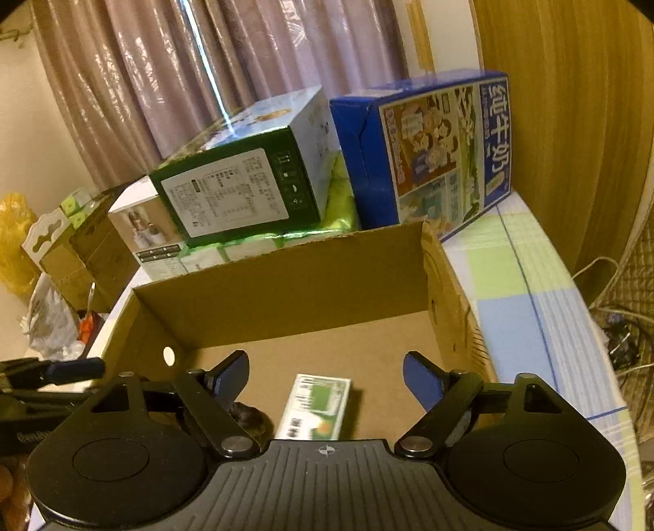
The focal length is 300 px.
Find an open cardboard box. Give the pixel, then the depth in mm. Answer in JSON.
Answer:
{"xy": [286, 282], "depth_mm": 312}

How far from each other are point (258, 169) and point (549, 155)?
1.801ft

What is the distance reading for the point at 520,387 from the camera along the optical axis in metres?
0.074

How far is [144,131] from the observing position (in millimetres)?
1199

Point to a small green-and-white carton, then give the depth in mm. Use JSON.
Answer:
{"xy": [317, 408], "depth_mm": 267}

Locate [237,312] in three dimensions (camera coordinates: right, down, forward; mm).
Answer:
(-103, 34, 341)

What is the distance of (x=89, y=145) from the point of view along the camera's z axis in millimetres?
1281

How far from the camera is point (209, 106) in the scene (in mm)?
1143

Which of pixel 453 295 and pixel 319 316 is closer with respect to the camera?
pixel 453 295

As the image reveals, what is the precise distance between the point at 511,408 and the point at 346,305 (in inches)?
10.87

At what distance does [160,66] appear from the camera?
1005mm

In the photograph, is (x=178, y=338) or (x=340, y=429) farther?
(x=178, y=338)

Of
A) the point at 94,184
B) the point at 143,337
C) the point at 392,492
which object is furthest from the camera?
the point at 94,184

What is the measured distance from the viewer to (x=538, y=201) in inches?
20.52

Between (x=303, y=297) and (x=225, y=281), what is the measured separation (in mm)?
85

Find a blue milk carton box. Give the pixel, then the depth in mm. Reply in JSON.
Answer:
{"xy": [428, 155], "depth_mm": 333}

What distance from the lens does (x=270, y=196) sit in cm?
33.8

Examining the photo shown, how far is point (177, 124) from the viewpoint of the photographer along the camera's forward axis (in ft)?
4.032

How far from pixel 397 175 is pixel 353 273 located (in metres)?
0.125

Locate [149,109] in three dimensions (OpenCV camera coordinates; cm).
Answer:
(-87.1, -84.9, 113.8)
